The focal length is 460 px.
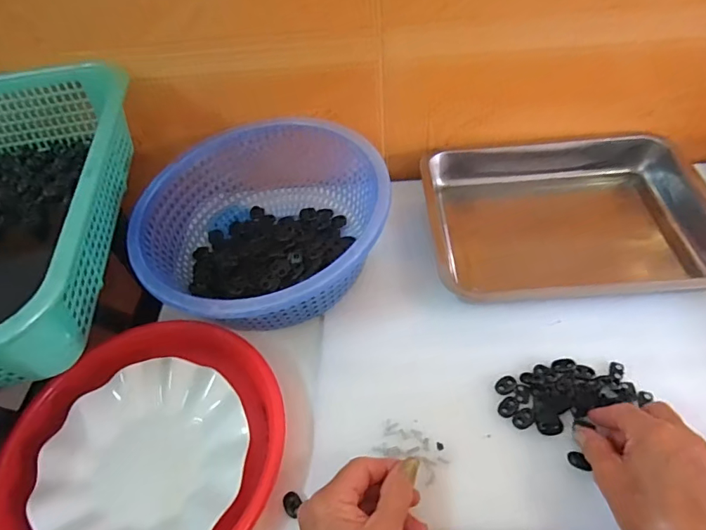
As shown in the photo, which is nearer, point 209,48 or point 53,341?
point 53,341

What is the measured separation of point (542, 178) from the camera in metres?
0.632

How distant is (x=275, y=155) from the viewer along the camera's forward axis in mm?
592

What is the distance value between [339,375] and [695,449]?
0.288 m

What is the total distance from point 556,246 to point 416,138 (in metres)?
0.224

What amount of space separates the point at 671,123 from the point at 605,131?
0.081m

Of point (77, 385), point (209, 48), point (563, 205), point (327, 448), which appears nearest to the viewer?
point (327, 448)

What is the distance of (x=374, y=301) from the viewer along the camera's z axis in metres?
0.511

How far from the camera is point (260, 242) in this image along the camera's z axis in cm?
52.4

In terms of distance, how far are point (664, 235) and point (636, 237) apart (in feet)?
0.115

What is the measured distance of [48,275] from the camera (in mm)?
317

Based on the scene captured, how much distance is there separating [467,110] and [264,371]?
0.401m

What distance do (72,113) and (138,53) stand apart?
10.9 cm

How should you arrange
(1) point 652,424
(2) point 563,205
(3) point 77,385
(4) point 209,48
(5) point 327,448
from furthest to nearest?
(2) point 563,205 > (4) point 209,48 > (3) point 77,385 > (5) point 327,448 > (1) point 652,424

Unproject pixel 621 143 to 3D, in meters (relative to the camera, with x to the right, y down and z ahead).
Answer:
(0.336, -0.153, 0.576)

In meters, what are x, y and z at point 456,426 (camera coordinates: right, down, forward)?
(0.094, 0.147, 0.417)

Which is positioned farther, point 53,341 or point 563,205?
point 563,205

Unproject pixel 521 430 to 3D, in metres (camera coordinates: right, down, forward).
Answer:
(0.150, 0.147, 0.408)

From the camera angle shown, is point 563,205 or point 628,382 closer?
point 628,382

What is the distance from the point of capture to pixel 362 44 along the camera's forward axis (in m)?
0.512

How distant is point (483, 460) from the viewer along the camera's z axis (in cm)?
39.7

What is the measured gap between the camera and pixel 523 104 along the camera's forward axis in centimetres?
59.0

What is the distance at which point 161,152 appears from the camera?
625mm
